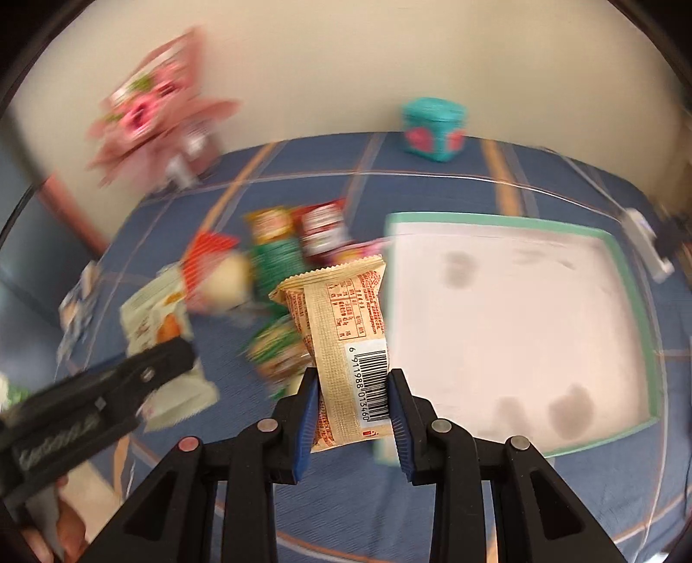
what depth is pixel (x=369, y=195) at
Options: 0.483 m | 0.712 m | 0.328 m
0.328 m
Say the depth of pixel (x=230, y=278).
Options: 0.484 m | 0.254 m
0.254 m
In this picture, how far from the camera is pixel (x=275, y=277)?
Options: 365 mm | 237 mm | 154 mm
237 mm
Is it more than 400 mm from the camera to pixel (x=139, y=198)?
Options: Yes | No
Yes
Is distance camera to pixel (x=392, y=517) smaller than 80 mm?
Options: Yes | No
No
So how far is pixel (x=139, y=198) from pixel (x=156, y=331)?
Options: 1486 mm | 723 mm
723 mm
